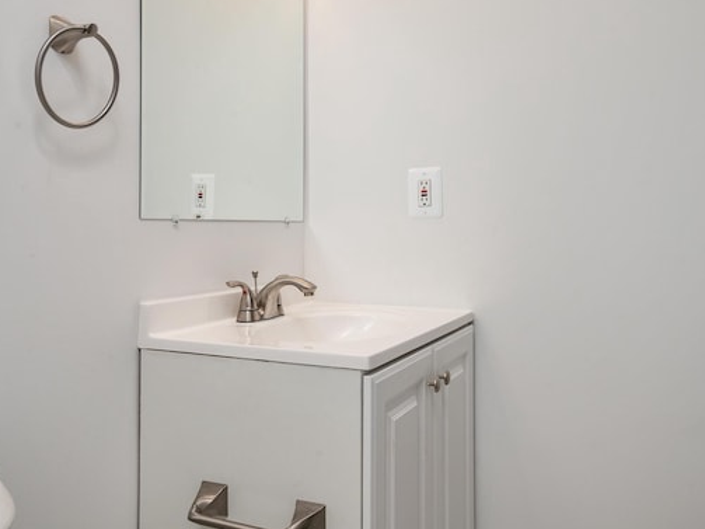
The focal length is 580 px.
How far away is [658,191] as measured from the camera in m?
1.30

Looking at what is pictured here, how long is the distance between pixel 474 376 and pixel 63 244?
1.00 metres

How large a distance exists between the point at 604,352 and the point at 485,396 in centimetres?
31

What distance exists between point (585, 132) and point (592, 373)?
58cm

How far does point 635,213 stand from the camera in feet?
4.35

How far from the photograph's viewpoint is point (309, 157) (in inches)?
67.4

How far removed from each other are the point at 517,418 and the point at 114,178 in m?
1.08

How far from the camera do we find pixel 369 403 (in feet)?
3.15

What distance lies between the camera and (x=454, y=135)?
4.95 feet

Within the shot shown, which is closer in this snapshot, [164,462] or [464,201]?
[164,462]

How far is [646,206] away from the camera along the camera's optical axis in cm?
131

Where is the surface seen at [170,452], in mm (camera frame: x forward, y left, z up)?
(1143, 346, -357)

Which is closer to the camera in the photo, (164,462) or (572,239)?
(164,462)

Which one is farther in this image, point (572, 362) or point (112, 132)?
point (572, 362)

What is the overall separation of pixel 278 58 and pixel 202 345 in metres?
0.90

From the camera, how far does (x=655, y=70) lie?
1.29m

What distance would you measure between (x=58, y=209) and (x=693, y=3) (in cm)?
138

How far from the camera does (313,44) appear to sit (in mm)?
1696

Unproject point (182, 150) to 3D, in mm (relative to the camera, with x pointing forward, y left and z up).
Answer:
(1322, 383, 257)

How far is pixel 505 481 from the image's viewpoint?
148 centimetres

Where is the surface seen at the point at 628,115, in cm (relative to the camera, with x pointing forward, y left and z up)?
(132, -64, 35)
